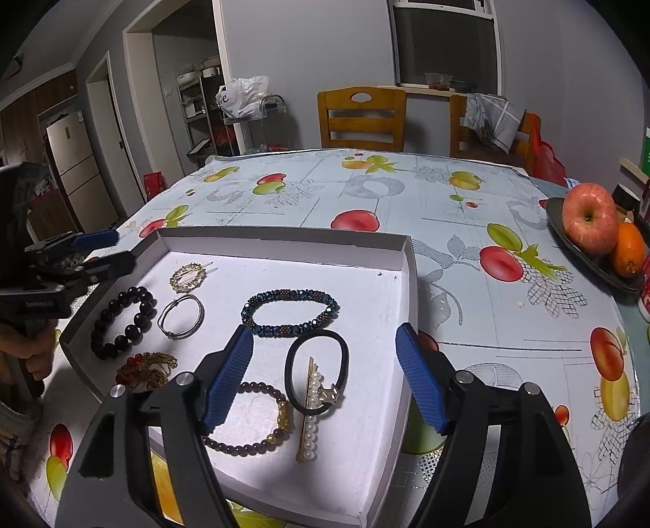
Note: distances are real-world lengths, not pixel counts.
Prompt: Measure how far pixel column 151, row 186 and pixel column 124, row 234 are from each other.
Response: Approximately 1983 millimeters

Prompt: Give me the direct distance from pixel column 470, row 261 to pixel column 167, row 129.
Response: Approximately 2638 millimeters

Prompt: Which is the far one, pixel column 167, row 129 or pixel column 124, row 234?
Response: Pixel column 167, row 129

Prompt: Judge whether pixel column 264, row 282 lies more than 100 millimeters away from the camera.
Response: Yep

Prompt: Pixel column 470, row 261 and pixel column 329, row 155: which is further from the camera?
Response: Pixel column 329, row 155

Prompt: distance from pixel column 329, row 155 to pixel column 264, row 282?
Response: Approximately 373 millimeters

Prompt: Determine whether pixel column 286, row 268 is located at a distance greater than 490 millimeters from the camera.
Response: Nope

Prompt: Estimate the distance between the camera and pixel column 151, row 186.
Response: Approximately 1805 millimeters

